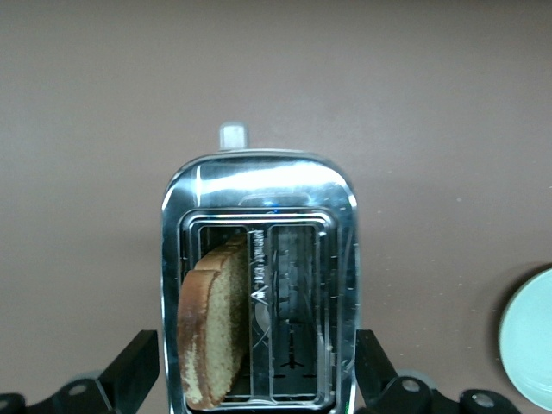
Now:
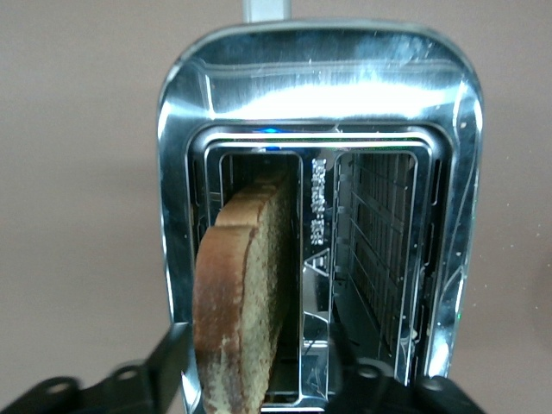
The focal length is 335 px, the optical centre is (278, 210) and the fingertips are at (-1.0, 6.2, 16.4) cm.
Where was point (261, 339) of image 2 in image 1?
[223, 349]
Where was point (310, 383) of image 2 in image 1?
[259, 385]
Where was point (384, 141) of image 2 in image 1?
[298, 218]
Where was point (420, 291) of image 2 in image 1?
[330, 316]
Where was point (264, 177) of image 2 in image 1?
[231, 241]
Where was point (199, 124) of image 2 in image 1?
[187, 209]
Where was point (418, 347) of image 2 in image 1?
[334, 357]
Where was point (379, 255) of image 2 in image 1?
[307, 294]
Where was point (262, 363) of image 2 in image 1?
[224, 367]
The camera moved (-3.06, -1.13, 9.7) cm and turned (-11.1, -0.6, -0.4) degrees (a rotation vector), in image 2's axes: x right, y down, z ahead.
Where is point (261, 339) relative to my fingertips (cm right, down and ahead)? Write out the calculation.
In image 1: (223, 349)
Lens distortion: small
With the camera's turn undone = (223, 349) rotated by (11.1, 0.6, 0.4) degrees = (229, 277)
Disparity in y = 277 - 339 = -62 px
Pixels from centre = 277 - 210 = 67 px
Depth = (focal length * move down - pixels from centre * move ahead) / disparity = (335 * (-1.13) - 67 * 9.7) / (-62) = (-378.55 - 649.9) / (-62) = -1028.45 / (-62) = 16.6 cm
Right of the camera = (x - centre x) * depth / focal length = (261 - 278) * 16.6 / 335 = -0.8 cm
Down from the camera = (y - centre y) * depth / focal length = (339 - 210) * 16.6 / 335 = 6.4 cm
From the fingertips = (right, down, depth) - fingertips = (-0.8, 6.4, 16.6) - (-1.0, 6.2, 16.4) = (0.2, 0.2, 0.2) cm
Between the fingers? yes
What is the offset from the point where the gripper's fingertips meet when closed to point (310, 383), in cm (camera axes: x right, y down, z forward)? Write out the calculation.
In image 1: (259, 385)
Lens distortion: small
With the camera's turn undone = (259, 385) rotated by (11.1, 0.6, 0.4) degrees = (263, 309)
Disparity in y = 309 - 383 = -74 px
Pixels from centre = 309 - 210 = 99 px
Depth = (focal length * move down - pixels from centre * move ahead) / disparity = (335 * (-1.13) - 99 * 9.7) / (-74) = (-378.55 - 960.3) / (-74) = -1338.85 / (-74) = 18.1 cm
Right of the camera = (x - centre x) * depth / focal length = (310 - 278) * 18.1 / 335 = 1.7 cm
Down from the camera = (y - centre y) * depth / focal length = (383 - 210) * 18.1 / 335 = 9.3 cm
From the fingertips = (right, down, depth) - fingertips = (1.7, 9.3, 18.1) - (-1.0, 6.2, 16.4) = (2.7, 3.1, 1.7) cm
Between the fingers? no
